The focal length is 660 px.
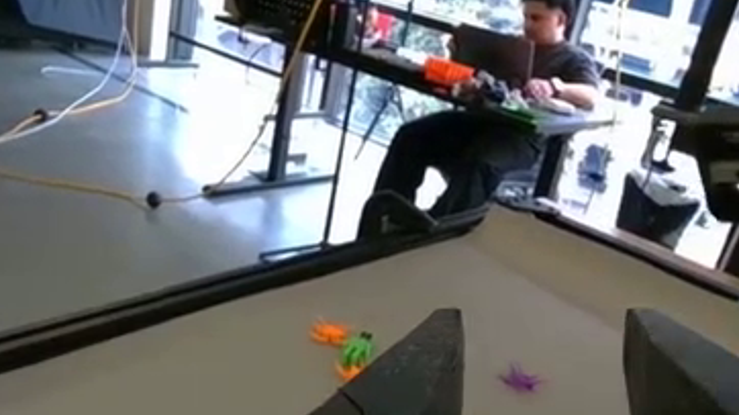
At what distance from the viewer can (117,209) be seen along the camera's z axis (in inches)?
104.71

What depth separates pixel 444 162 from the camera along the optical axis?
105.93 inches

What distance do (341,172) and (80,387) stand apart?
2.988 meters

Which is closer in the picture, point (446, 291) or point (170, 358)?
point (170, 358)

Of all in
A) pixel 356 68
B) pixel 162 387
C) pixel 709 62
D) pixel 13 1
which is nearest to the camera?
pixel 162 387

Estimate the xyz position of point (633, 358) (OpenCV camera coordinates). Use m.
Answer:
(0.038, 0.022, 0.090)

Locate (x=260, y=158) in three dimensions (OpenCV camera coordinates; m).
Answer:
(-0.533, -0.243, 3.441)

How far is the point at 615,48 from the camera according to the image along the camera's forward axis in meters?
3.350

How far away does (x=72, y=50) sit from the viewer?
441.5 centimetres

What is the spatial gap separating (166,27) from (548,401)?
4.300 m

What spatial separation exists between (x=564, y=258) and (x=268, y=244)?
1.987m

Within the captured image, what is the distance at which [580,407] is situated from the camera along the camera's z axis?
462 millimetres

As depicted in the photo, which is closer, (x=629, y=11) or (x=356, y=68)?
(x=356, y=68)

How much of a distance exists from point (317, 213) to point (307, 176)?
347 mm

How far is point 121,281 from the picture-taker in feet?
7.125

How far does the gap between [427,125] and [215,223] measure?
0.928m

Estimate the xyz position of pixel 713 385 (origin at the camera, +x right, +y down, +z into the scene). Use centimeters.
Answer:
(3.8, 2.0, 6.9)

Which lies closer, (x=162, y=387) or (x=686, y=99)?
(x=162, y=387)

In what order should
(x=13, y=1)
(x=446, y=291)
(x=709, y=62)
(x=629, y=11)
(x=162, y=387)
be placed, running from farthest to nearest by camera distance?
(x=13, y=1)
(x=629, y=11)
(x=709, y=62)
(x=446, y=291)
(x=162, y=387)

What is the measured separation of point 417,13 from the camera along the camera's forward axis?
380.1 centimetres

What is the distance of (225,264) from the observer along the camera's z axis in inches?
94.05

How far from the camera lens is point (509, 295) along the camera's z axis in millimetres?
620
